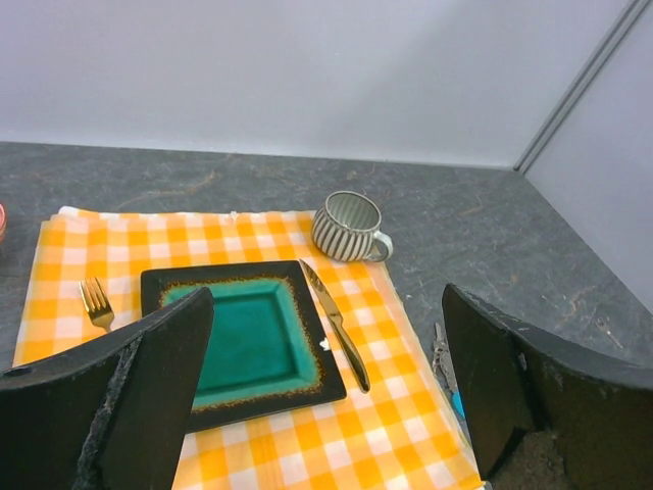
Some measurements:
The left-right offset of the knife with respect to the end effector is 0.4 centimeters to the right.
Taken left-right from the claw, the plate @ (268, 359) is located 7.2 centimeters to the left.
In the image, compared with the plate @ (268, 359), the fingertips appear higher.
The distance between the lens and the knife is 54.1 centimeters.
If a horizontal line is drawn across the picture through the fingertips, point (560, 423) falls below it.
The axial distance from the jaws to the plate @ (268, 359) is 11.4 centimeters.
